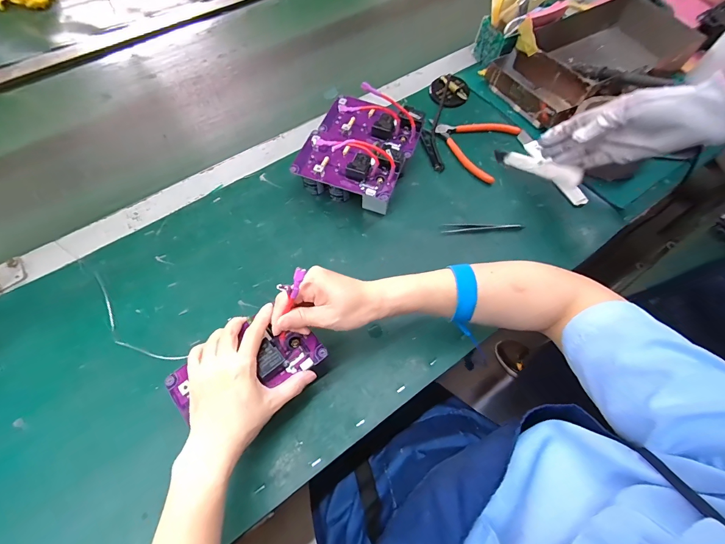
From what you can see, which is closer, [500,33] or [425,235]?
[425,235]

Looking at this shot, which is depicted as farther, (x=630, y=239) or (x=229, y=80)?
(x=630, y=239)

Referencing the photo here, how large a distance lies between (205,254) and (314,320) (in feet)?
0.779

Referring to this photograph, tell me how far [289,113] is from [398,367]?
18.41 inches

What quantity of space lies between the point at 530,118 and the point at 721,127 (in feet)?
0.827

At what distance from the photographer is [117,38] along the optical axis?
26.18 inches

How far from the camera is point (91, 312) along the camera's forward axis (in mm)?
408

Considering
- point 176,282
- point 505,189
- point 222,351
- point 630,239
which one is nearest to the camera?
point 222,351

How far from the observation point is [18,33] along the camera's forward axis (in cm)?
66.8

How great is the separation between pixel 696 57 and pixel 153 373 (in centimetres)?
97.1

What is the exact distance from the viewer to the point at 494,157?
0.530 m

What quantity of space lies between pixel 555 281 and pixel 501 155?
27.0cm

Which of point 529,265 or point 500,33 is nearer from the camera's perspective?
point 529,265

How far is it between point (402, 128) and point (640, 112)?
10.58 inches

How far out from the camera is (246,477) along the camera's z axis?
34.3 cm

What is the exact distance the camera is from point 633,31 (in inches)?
25.15

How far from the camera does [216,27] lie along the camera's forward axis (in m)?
0.686

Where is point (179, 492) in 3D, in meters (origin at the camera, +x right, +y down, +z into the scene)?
(-0.140, 0.169, 0.261)

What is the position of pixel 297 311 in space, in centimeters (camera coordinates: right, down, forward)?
(-5.8, 3.4, 30.1)

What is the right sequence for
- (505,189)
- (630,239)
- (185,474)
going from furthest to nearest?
(630,239) > (505,189) > (185,474)

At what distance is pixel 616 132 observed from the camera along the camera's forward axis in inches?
15.60

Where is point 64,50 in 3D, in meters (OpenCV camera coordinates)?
(-0.584, -0.432, 0.663)

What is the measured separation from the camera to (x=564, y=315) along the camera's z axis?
31.3 centimetres
